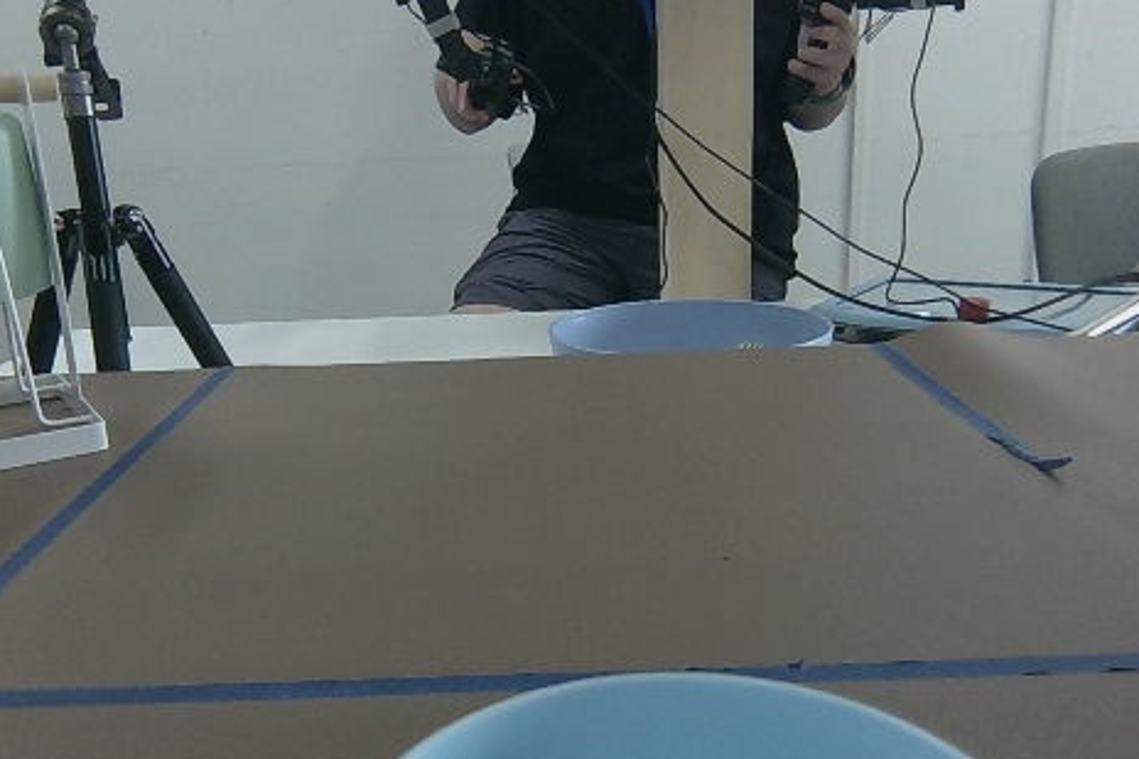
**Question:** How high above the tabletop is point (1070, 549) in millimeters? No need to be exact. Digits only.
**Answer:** 0

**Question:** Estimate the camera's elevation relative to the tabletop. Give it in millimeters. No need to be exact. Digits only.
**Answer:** 163

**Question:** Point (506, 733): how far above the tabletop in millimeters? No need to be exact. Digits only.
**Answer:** 61

